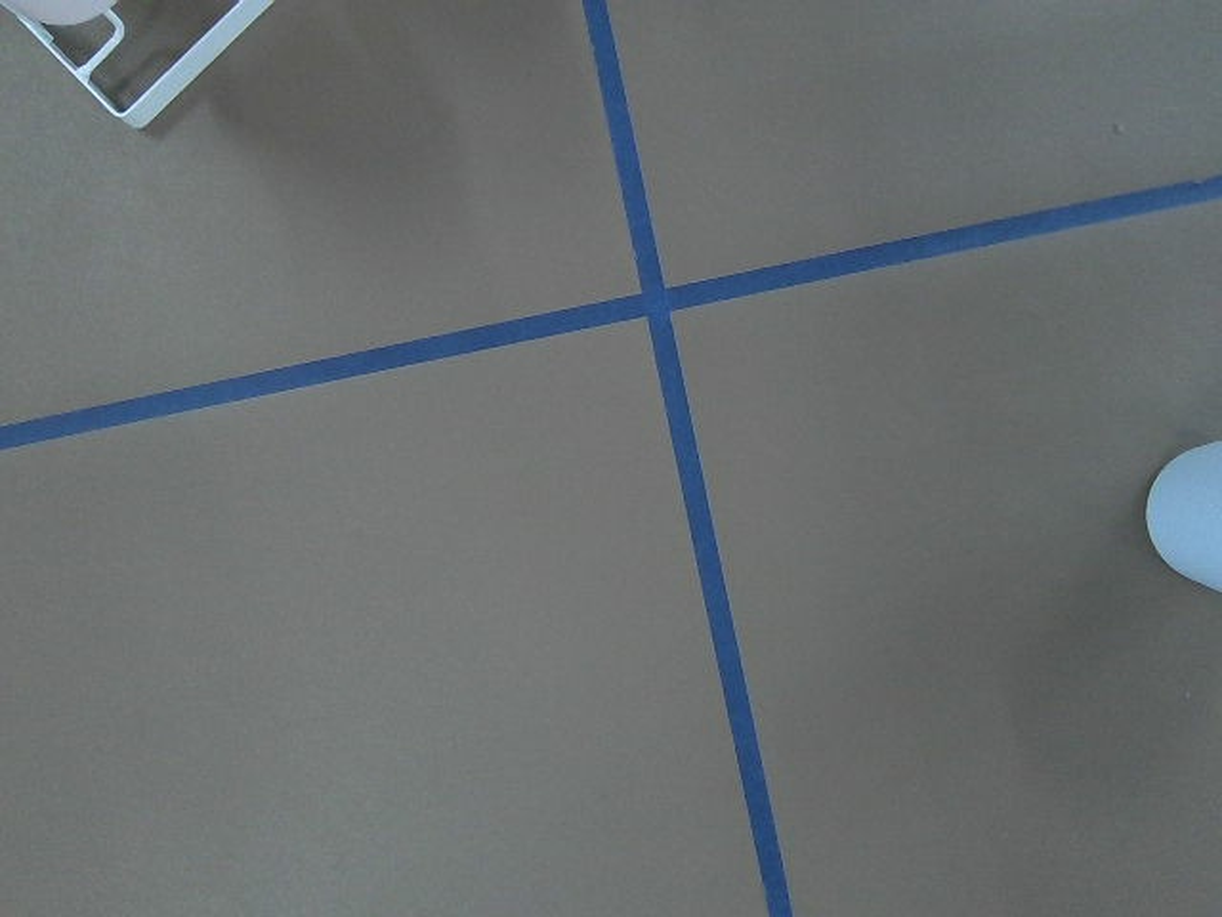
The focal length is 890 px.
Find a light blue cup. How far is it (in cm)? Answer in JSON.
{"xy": [1186, 518], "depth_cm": 34.5}
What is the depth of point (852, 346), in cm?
37.6
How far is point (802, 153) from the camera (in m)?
0.38
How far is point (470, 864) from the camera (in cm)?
38.0
